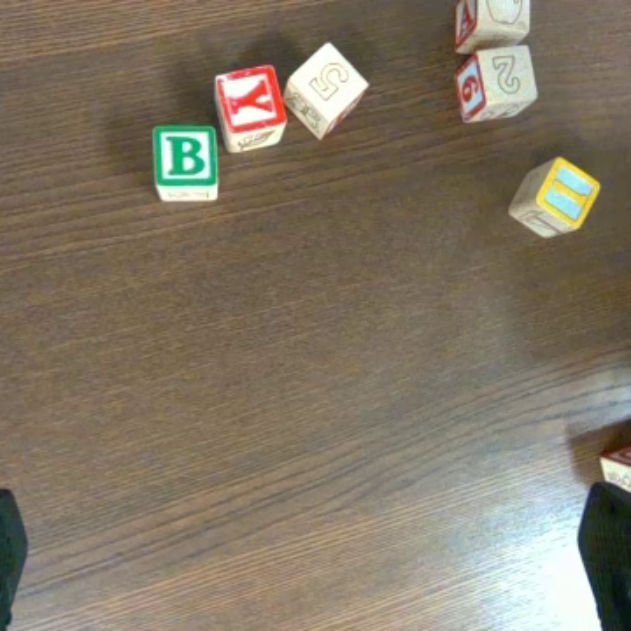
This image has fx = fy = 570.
Q1. How far is the blue-faced cube at pixel (556, 195) in front of your fingers, counting only the direction they point?
A1. 9.0 inches

Q2. Is the red-lettered pale wooden cube at pixel (248, 95) still farther away than 20 inches along the line the tool tip is pointing?
A2. no

Q3. The gripper must shift which way to line up with the blue-faced cube at pixel (556, 195), left or right?
A3. right

Q4. How far is the red-lettered pale wooden cube at pixel (248, 95) from the tool's pointing line, up or down, in the wrist camera image?
A4. up by 1.8 inches

Q5. hmm, the red-lettered pale wooden cube at pixel (248, 95)... left of my hand or right?
A5. left

